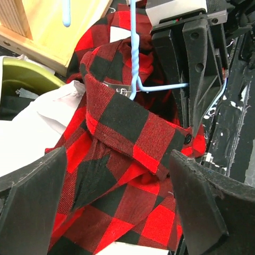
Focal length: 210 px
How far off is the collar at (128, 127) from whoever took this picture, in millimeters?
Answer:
179
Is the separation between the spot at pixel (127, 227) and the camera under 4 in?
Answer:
no
